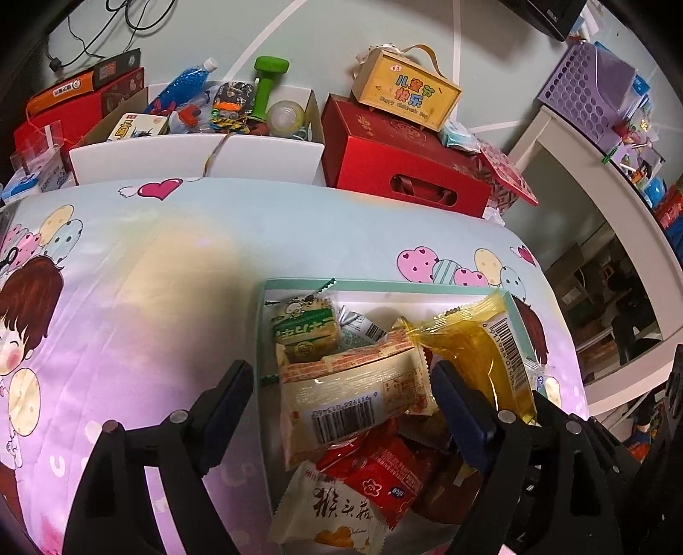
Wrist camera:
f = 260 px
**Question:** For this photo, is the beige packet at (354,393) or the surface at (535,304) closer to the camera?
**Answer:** beige packet at (354,393)

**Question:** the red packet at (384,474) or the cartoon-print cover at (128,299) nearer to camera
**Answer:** red packet

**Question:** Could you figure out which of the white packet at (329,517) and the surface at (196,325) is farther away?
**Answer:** surface at (196,325)

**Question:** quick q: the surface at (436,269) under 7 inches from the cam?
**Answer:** no

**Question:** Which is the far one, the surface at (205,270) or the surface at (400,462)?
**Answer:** surface at (205,270)

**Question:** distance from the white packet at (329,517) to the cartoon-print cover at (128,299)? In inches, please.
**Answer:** 8.9

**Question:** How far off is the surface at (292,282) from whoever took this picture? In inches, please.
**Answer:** 8.0

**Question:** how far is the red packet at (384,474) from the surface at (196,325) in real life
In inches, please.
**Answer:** 6.8

